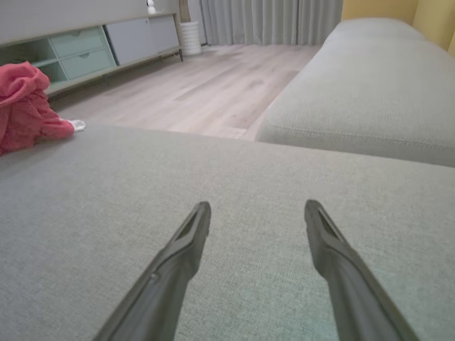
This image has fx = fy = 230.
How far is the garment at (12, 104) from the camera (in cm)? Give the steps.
Actual span ~ 13.0 cm
Endpoints: (1, 65), (25, 147)
Span in the image = sqrt((25 - 1)**2 + (147 - 65)**2) = 85 px
Distance = focal length * actual span / span in the image = 230 * 13.0 / 85 = 35.2 cm
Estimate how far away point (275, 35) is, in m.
3.199
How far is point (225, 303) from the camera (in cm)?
16.0
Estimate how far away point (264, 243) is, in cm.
19.5
